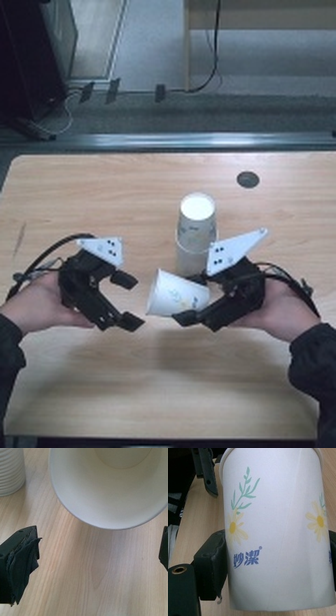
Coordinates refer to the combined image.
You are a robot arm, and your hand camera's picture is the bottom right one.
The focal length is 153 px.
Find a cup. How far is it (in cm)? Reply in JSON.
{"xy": [278, 528], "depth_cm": 6.5}
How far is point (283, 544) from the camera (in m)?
0.06
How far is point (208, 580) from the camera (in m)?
0.07
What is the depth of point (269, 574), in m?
0.06
